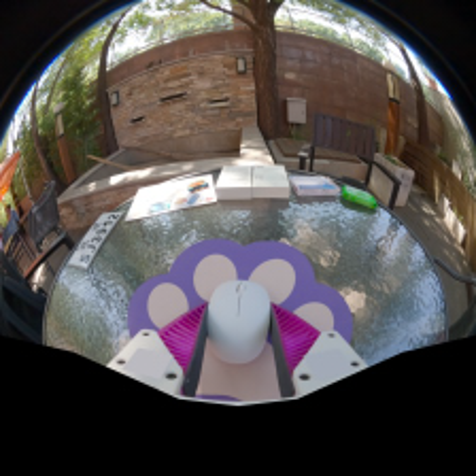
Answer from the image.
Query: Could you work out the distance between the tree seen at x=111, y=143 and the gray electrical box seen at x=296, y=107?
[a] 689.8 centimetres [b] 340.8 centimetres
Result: [b]
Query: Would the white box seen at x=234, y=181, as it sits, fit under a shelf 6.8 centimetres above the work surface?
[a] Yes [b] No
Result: [a]
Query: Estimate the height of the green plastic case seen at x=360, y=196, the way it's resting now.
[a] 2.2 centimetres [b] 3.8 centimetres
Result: [a]
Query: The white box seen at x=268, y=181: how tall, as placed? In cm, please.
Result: 2.8 centimetres.
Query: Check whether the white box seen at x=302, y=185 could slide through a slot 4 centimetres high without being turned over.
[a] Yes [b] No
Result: [a]
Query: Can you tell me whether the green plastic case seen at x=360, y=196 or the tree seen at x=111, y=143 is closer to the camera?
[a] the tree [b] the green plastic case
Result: [b]
